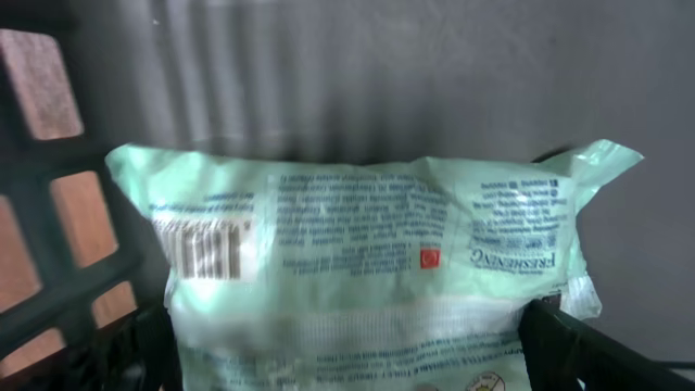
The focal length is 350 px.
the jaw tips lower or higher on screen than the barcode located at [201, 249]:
lower
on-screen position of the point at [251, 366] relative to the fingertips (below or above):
below
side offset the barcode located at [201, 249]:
left 4 cm
